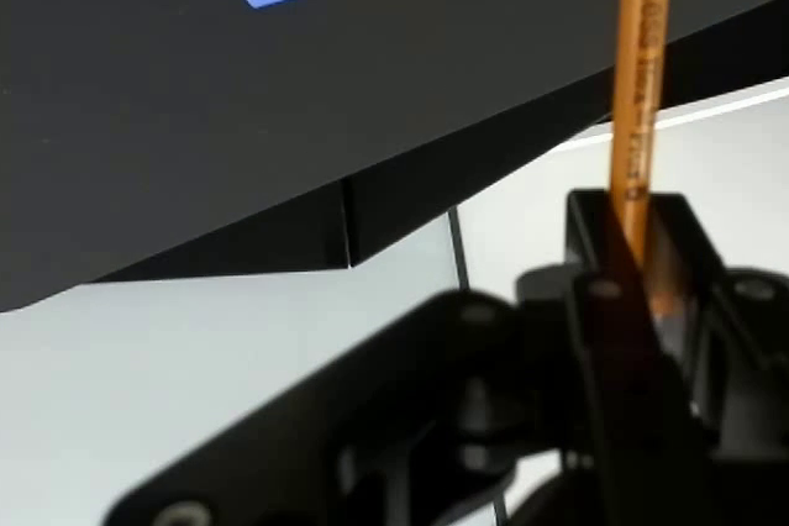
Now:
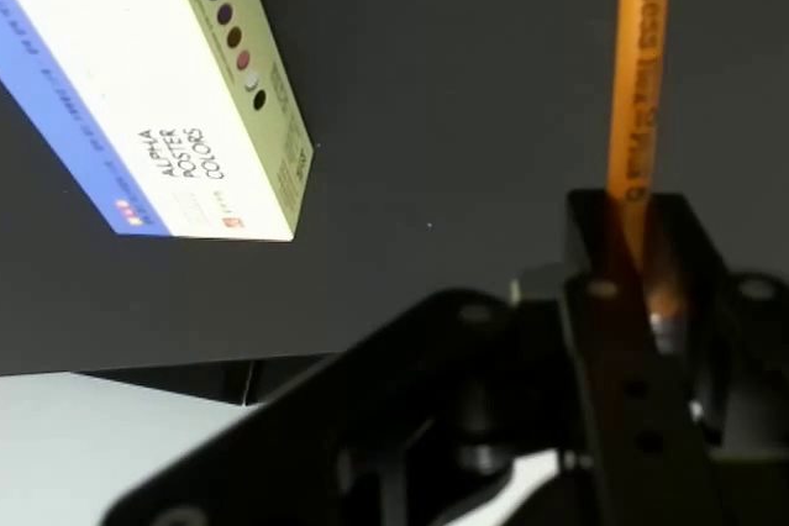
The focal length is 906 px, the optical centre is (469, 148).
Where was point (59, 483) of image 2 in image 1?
[204, 375]
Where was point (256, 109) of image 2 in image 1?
out of view
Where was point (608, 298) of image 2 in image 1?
on the gripper
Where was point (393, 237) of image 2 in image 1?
out of view
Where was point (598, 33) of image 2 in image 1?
out of view
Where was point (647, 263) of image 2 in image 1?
on the gripper
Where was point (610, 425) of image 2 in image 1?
on the gripper
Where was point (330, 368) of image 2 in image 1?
on the gripper
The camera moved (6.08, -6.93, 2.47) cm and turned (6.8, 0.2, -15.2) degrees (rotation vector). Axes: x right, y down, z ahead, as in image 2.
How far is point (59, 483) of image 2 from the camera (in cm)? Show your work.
Same point in image 1: (204, 375)
Lens distortion: small
Corrected for the turn = (204, 375) rotated by (-6.8, -0.2, 15.2) degrees = (125, 410)
Shift in y = 410 - 483 = -73 px
Pixels from centre = 410 - 148 = 262 px
Depth = (focal length * move down - pixels from centre * move ahead) / shift = (906 * (-6.93) - 262 * 2.47) / (-73) = (-6278.58 - 647.14) / (-73) = -6925.72 / (-73) = 94.9 cm
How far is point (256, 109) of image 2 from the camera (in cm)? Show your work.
Same point in image 1: out of view, so can't triangulate
Estimated depth ≈ 30.1 cm
